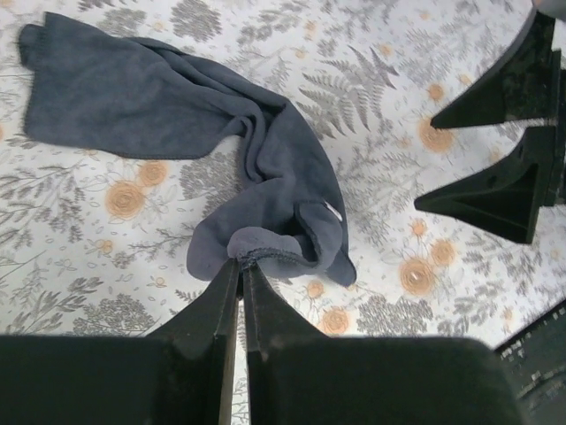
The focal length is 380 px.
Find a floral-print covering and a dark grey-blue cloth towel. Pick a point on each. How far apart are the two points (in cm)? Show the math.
Floral-print covering: at (57, 225), depth ~ 38.6 cm
Dark grey-blue cloth towel: at (132, 99), depth ~ 40.6 cm
Offset in the image plane ~ 15.2 cm
Depth offset = 40.6 - 38.6 = 2.0 cm
Total distance = sqrt(offset in the image plane**2 + depth offset**2) = sqrt(15.2**2 + 2.0**2) = 15.3 cm
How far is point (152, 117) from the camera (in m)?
0.415
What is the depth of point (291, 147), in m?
0.403
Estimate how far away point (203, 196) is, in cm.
40.8
